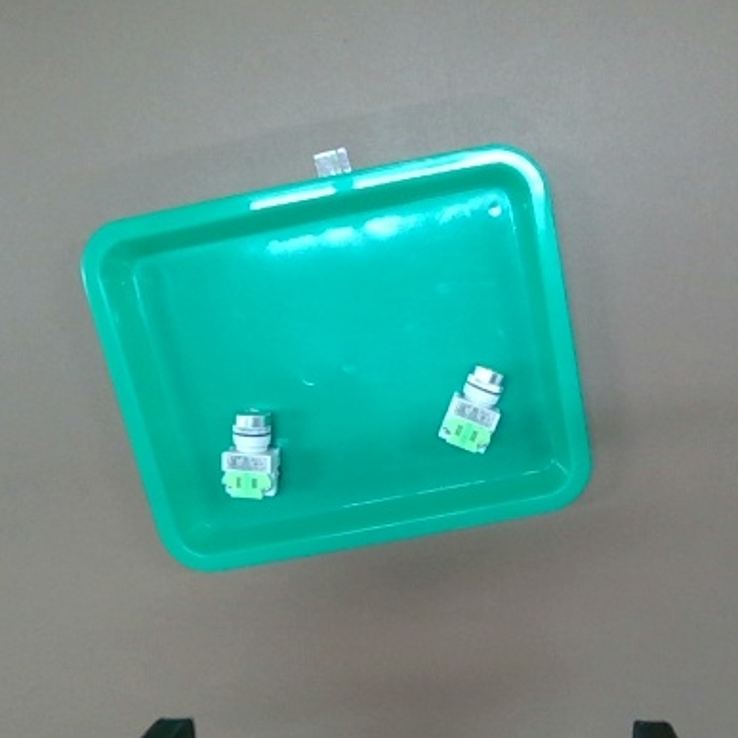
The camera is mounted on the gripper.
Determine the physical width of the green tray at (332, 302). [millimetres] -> 330 mm.
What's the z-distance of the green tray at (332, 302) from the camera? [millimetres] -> 548 mm.
